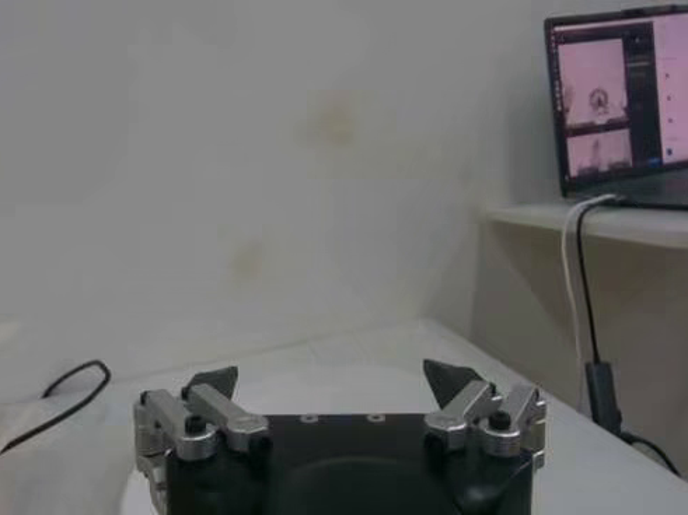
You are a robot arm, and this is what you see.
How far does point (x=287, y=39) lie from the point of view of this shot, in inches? 25.9 inches.
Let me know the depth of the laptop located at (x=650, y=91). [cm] 74.4 centimetres.
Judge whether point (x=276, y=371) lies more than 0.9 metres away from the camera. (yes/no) No.
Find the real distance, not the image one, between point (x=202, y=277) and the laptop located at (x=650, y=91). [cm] 74.2 centimetres.
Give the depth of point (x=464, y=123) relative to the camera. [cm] 77.0 centimetres.
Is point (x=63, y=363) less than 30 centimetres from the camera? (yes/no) No.
